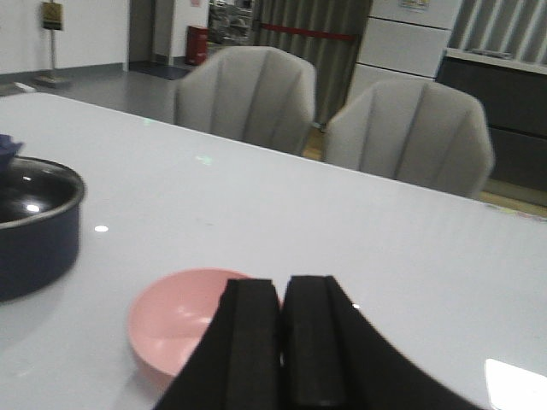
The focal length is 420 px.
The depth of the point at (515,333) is 0.498 meters.
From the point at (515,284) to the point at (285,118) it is 0.909 meters.
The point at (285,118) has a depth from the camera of 1.369 meters.
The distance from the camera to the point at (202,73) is 1.413 meters.
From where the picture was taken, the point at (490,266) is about 0.633 meters away.
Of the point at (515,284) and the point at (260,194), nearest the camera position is the point at (515,284).
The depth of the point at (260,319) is 0.091 meters.
